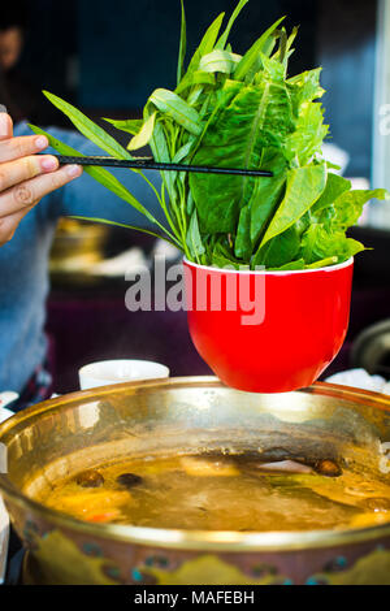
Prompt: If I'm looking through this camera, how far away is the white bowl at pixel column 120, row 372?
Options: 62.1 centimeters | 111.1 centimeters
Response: 111.1 centimeters

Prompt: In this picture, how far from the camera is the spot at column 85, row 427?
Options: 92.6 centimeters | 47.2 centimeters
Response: 92.6 centimeters

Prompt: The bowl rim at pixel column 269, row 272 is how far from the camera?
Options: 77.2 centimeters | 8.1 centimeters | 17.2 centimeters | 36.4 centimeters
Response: 77.2 centimeters

